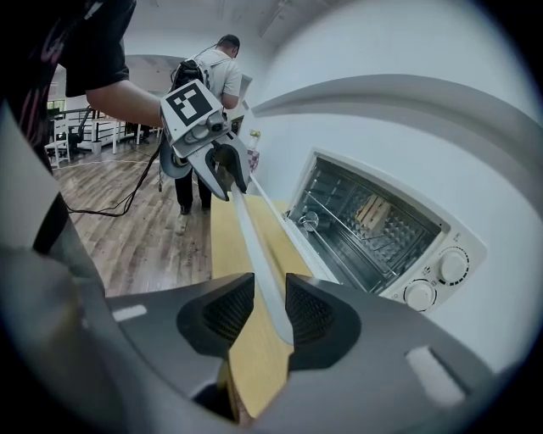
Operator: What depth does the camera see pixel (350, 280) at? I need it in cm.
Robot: It's roughly 26.2cm from the lens.
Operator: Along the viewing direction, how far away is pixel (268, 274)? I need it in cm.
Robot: The camera is 10.5cm from pixel (268, 274).
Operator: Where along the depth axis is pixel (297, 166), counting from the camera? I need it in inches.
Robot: It's about 39.8in away.
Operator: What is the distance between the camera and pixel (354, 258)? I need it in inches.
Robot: Roughly 14.8in from the viewpoint.
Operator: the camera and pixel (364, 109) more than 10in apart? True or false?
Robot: True
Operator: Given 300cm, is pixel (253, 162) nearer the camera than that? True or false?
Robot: True
